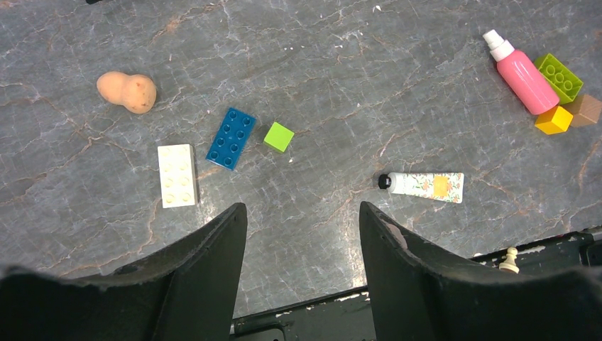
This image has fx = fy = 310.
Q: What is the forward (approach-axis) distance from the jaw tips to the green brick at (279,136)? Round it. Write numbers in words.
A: six inches
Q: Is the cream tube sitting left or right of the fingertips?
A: right
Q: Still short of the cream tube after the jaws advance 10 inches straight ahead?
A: no
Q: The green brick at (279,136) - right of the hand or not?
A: no
